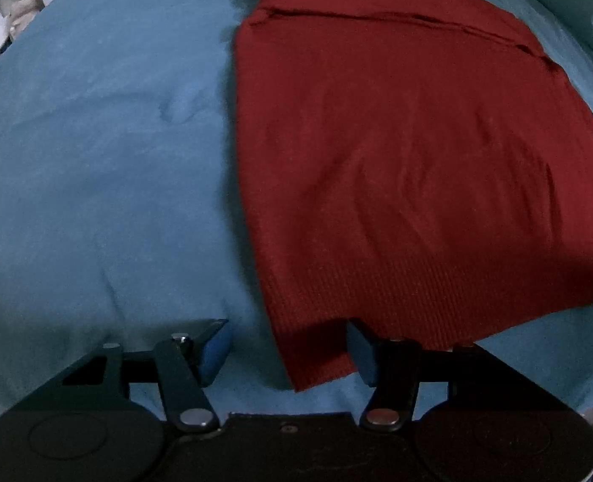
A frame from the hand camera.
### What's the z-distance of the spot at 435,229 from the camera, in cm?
17.0 cm

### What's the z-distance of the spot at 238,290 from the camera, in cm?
15.7 cm

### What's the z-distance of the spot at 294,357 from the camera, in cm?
14.4 cm

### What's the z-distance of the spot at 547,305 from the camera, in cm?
15.0 cm

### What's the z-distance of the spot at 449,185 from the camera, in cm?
18.2 cm

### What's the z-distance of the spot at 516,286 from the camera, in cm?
15.5 cm

